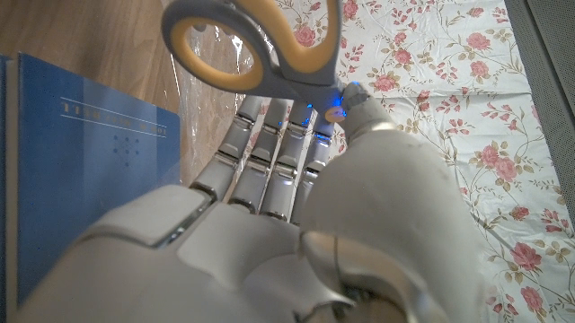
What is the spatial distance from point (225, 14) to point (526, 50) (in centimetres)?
189.1

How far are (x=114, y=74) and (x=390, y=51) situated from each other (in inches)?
28.33

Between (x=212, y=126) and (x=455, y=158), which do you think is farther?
(x=455, y=158)

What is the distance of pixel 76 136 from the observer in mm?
171

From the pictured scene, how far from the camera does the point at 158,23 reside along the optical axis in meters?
0.290

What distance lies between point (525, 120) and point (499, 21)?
1.028 ft

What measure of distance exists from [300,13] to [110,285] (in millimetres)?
875

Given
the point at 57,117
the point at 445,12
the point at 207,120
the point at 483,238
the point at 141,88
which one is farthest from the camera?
the point at 445,12

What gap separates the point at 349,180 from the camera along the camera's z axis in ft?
0.197

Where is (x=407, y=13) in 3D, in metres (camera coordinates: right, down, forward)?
(0.393, -0.486, 0.672)

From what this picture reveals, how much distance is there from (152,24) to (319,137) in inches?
12.16

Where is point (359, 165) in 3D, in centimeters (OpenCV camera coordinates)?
(2.1, -0.1, 6.1)

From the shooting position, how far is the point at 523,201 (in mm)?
515

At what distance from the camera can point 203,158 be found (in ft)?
1.268

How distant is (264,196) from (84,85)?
0.200 meters

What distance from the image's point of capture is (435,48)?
634mm

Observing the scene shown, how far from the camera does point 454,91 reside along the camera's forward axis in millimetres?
595

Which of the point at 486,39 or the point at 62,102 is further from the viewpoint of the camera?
the point at 486,39

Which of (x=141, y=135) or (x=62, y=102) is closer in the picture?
(x=62, y=102)

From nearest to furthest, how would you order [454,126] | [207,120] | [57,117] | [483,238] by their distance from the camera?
[57,117]
[207,120]
[483,238]
[454,126]

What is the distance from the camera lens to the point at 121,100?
8.35 inches

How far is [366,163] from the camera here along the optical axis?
0.061 meters

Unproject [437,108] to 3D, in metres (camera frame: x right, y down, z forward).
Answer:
(0.443, -0.168, 0.601)
